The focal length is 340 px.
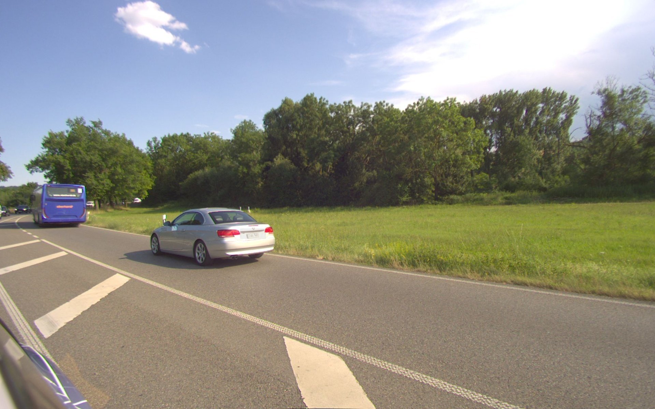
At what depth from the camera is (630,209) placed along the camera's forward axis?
23999mm

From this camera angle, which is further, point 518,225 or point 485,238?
point 518,225

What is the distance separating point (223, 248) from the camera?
293 inches

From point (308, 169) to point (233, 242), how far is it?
188ft

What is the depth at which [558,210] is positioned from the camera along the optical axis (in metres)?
26.5

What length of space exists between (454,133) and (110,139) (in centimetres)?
5839

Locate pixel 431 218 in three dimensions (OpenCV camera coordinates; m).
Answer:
(8.35, 1.16, 26.14)

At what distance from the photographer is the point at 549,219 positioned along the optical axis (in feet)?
68.8

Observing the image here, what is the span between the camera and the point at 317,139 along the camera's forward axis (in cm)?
5183

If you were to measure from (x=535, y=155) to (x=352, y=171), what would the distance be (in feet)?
76.2

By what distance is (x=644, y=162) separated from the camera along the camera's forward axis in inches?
1585

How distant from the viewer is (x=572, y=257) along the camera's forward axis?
8.90m

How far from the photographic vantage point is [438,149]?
1694 inches

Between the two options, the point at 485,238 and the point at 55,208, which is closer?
the point at 485,238

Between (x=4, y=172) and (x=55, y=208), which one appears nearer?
(x=55, y=208)

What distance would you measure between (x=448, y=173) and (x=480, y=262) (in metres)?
38.3

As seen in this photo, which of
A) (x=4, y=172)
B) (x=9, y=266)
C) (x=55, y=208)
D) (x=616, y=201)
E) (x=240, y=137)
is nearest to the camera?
(x=9, y=266)

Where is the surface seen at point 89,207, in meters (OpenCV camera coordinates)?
(-15.96, 0.28, 23.35)

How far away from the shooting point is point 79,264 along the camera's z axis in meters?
8.71

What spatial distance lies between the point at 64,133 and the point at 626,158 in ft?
261

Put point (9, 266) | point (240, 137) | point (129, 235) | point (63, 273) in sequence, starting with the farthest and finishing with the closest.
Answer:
point (240, 137), point (129, 235), point (9, 266), point (63, 273)

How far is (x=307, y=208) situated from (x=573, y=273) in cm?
4569

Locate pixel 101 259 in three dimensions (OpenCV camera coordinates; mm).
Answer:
(-6254, 1534, 9631)
